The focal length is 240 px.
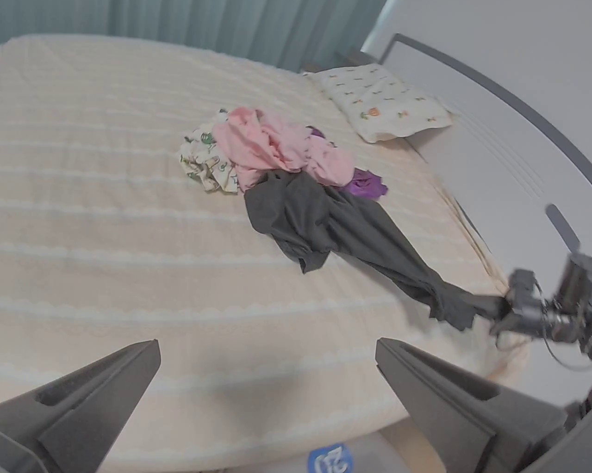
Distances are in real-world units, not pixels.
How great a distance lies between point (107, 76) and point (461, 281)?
1.149 m

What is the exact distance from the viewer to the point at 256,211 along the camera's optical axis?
1.239ft

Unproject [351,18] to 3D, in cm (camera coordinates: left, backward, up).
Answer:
(-41.4, -122.7, 142.7)

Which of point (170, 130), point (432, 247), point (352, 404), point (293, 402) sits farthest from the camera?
point (432, 247)

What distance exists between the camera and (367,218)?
45.3 cm

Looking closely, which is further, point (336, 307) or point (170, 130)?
point (170, 130)

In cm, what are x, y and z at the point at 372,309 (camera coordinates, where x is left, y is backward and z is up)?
(-12.8, -38.7, -12.1)

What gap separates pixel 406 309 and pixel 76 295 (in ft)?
1.660

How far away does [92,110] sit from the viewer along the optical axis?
0.386 m

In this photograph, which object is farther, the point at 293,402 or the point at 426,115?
the point at 426,115

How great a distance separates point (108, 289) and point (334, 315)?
1.008 ft

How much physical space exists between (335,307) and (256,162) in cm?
27.2

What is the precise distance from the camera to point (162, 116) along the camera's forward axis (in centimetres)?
46.7

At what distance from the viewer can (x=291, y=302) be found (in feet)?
1.090

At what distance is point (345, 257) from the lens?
434 millimetres

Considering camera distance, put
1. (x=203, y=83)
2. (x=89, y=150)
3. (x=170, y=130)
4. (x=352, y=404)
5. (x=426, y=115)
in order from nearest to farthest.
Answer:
1. (x=352, y=404)
2. (x=89, y=150)
3. (x=170, y=130)
4. (x=203, y=83)
5. (x=426, y=115)

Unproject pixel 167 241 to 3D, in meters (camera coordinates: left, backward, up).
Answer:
(0.177, -0.302, -0.008)

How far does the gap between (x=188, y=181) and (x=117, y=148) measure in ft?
0.525

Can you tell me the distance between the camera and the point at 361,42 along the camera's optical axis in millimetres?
1360

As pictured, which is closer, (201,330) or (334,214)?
(201,330)

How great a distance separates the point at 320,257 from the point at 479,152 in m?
0.795

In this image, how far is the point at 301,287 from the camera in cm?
35.5

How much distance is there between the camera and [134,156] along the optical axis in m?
0.363
